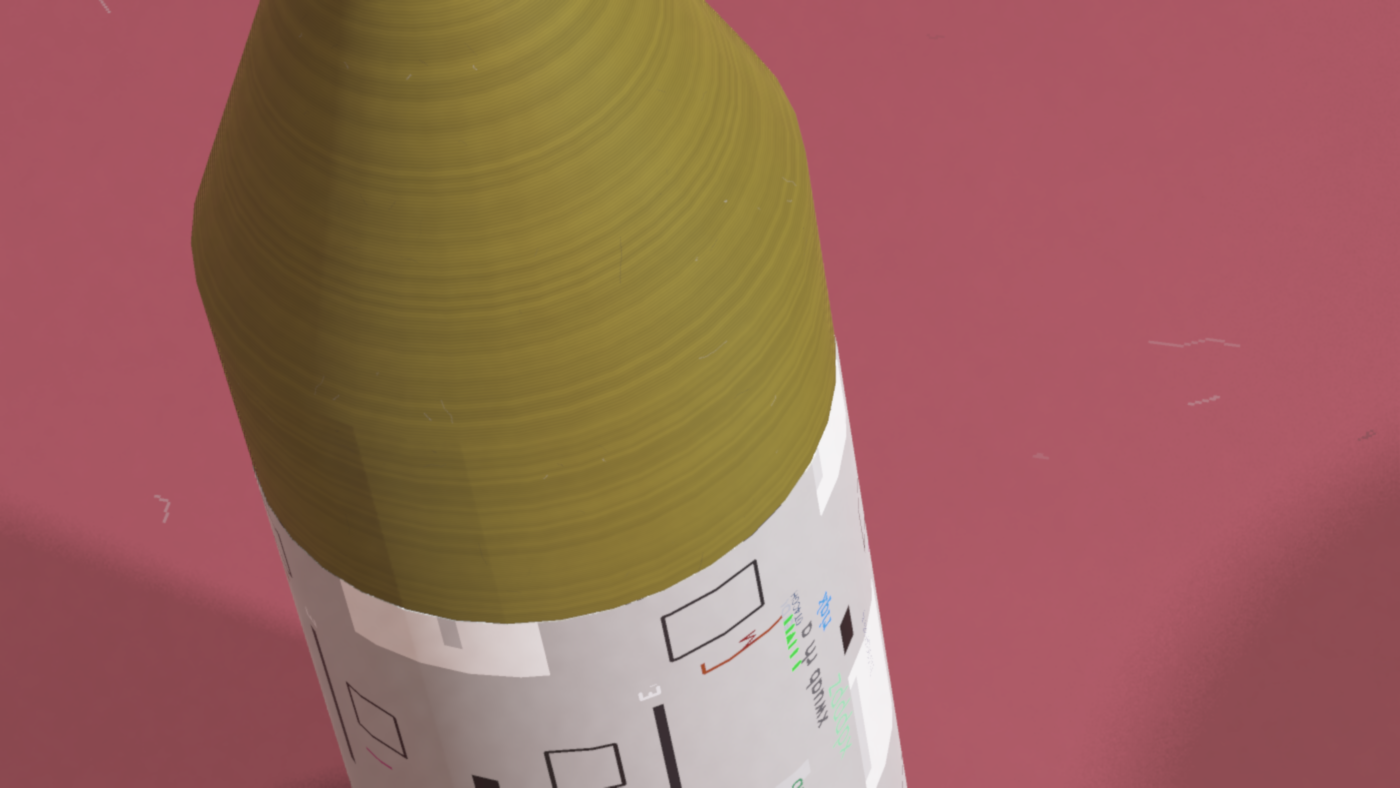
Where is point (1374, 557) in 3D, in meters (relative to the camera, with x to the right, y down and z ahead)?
(0.107, 0.026, 0.778)

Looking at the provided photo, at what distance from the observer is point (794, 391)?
1.966 feet

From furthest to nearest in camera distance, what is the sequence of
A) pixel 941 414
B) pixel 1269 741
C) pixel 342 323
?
1. pixel 941 414
2. pixel 1269 741
3. pixel 342 323

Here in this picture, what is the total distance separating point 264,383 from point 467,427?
28 mm

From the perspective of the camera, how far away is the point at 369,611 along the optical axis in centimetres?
60.9

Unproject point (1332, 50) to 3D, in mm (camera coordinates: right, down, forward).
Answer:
(110, -60, 849)

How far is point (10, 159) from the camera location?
871 mm

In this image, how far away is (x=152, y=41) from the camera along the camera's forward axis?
2.906ft

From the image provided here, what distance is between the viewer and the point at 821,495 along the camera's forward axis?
618 mm

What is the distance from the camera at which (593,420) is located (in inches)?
22.58

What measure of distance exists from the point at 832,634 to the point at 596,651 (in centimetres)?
4.2

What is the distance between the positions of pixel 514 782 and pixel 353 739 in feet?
0.095

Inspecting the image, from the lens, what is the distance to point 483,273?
0.563 metres

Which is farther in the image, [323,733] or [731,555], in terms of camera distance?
[323,733]

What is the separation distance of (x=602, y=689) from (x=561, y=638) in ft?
0.040

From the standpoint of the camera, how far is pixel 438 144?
556 mm

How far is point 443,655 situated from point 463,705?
0.010 metres

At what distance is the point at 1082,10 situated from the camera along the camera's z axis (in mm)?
862

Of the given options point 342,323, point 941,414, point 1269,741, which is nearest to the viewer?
point 342,323

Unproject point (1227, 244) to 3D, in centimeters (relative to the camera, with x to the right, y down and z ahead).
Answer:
(8.9, -2.5, 82.3)

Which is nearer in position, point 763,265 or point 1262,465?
point 763,265

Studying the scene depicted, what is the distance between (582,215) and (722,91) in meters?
0.027
